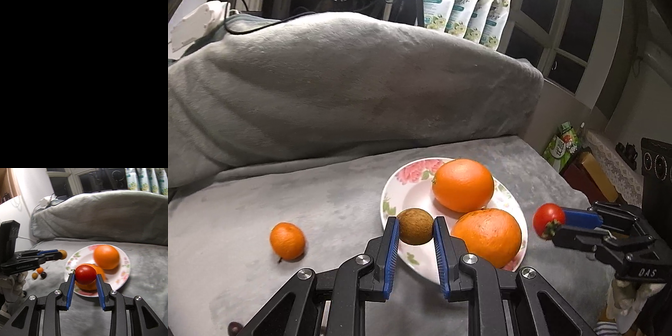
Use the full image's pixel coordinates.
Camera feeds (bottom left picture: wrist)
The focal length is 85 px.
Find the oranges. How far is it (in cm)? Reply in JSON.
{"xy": [106, 256], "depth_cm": 19.7}
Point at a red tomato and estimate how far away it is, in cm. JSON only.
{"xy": [86, 274], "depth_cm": 11.2}
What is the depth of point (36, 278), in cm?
27.7
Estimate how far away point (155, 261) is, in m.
0.195
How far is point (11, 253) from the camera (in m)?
0.137
